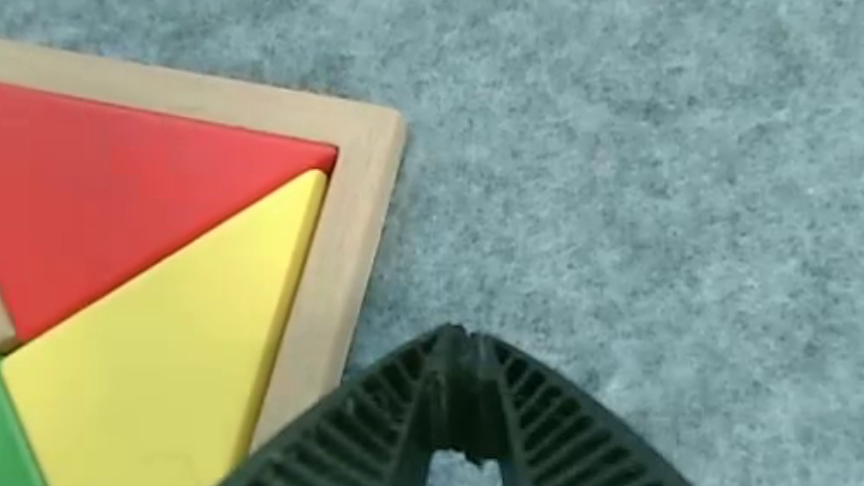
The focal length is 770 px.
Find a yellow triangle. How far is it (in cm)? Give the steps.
Position in the image: (136, 395)
Edge pixels: (145, 273), (248, 441)
Apparent size = √((248 - 145)² + (441 - 273)²) = 197 px
Physical size ≈ 3.7 cm
Depth = focal length × physical size / apparent size = 770 × 3.7 / 197 = 14.5 cm
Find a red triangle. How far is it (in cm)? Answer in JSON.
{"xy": [78, 192], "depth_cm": 15.1}
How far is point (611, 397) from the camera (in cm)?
14.1
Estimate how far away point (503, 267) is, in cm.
14.9
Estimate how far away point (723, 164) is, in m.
0.152
